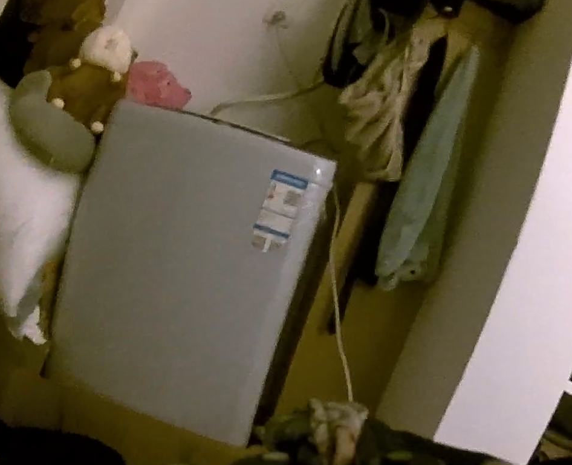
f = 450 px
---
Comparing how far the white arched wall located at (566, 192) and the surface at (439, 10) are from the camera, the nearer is the white arched wall located at (566, 192).
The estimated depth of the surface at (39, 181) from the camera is 737 mm.
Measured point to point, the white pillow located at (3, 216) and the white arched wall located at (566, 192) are 998 mm apart.
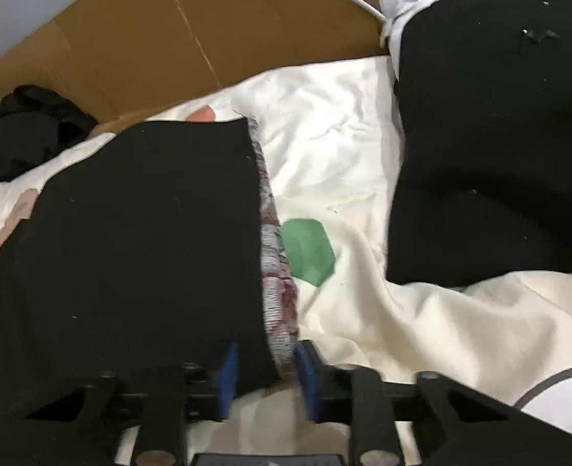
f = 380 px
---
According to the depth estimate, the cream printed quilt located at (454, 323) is 157 mm from the camera.
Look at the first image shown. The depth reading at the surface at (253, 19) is 1228 mm.
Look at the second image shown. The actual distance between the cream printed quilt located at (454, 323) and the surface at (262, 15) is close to 388 mm.
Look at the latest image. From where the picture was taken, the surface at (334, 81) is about 344 mm away.
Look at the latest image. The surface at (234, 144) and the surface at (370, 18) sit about 220 mm from each other.
